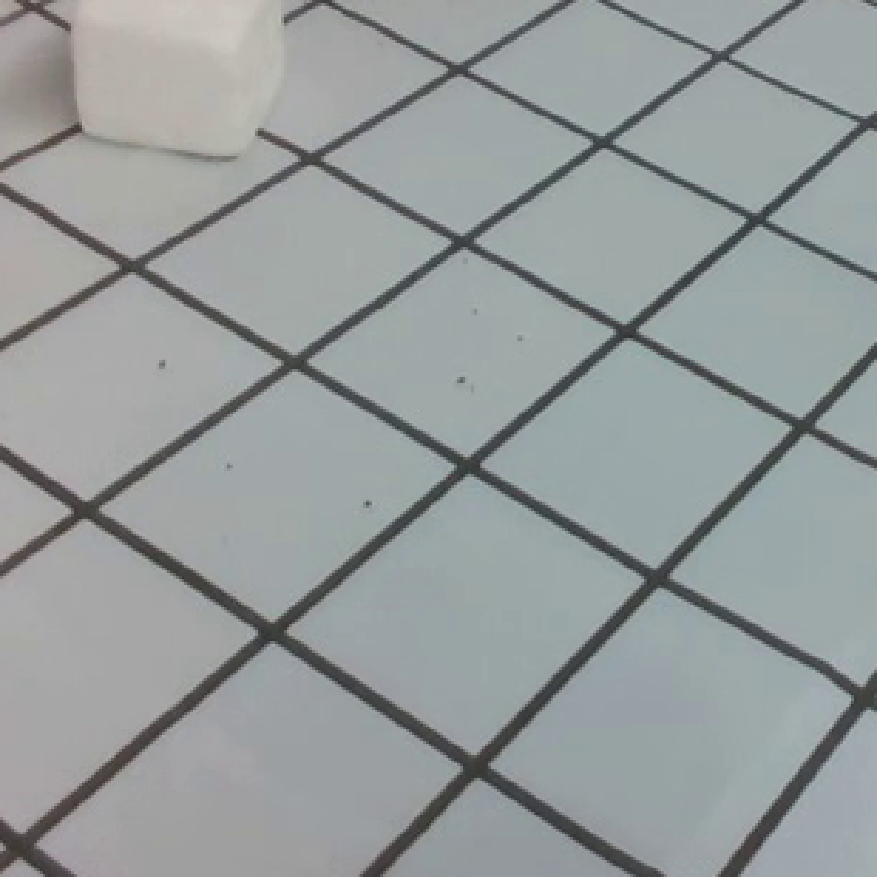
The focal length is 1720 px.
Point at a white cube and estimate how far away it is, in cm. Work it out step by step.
Pixel: (177, 29)
Edge pixels: (72, 30), (282, 64)
Size in pixels = sqrt((282 - 72)^2 + (64 - 30)^2) = 213 px
Real size ≈ 4.5 cm
Distance from the camera = focal length * real size / size in pixels = 1720 * 4.5 / 213 = 36.3 cm
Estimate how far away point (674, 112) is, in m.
0.402
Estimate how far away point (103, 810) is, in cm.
24.7
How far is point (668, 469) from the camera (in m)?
0.313
